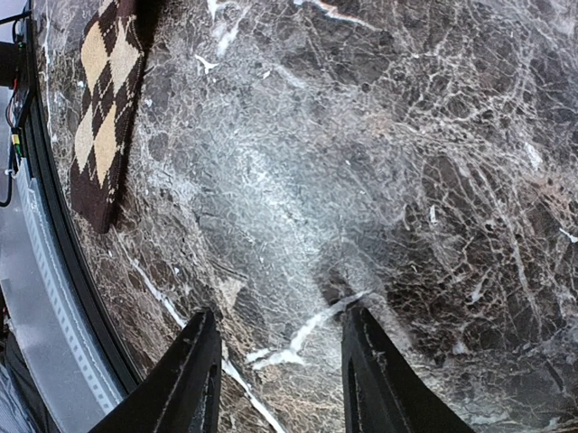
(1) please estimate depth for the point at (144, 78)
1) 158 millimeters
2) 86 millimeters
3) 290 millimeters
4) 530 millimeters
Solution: 1) 158 millimeters
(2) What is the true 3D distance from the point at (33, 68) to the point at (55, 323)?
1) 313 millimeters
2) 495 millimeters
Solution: 1) 313 millimeters
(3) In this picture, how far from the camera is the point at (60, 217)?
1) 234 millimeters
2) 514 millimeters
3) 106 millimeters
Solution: 1) 234 millimeters
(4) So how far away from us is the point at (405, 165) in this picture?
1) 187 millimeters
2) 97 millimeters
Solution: 2) 97 millimeters
